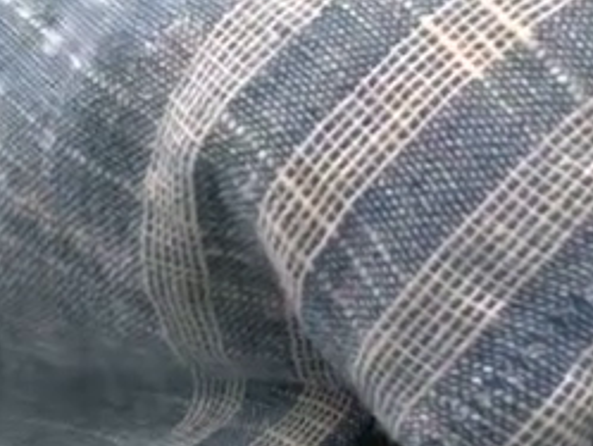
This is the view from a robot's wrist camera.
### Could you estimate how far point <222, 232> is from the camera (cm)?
9.0 centimeters

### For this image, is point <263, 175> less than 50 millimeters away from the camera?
No

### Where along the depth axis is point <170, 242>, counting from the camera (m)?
0.094 meters

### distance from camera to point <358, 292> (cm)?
7.8 centimeters

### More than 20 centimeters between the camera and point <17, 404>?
No

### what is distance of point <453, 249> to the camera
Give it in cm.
7.5 centimeters

